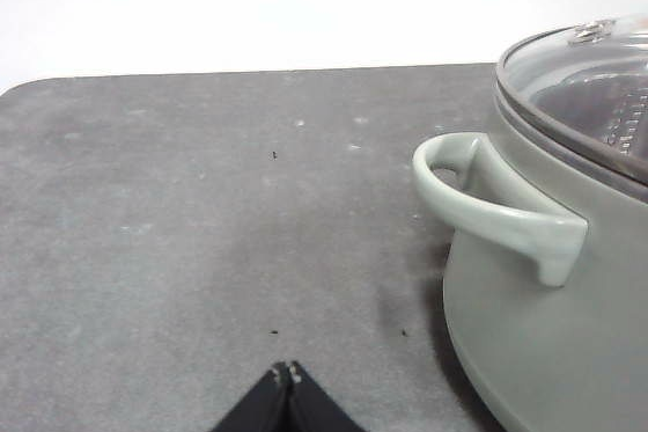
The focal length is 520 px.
Give the fingertip-relative position of the lid at <574, 81>, gripper frame. Roughly is fine.
Right 0.14 meters, up 0.07 meters, forward 0.16 meters

